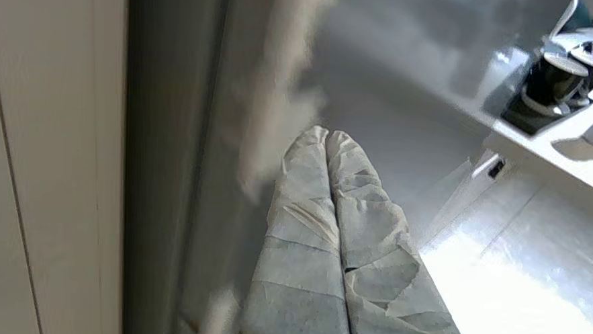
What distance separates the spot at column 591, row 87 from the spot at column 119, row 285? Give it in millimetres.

Approximately 907 mm.

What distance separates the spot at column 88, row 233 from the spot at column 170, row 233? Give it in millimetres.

Approximately 57 mm.

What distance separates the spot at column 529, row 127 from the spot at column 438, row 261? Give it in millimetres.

Approximately 1030 mm.

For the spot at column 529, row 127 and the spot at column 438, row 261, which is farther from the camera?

The spot at column 438, row 261 is the more distant one.

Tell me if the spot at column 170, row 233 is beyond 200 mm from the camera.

yep

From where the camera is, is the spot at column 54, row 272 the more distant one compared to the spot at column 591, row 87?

nope

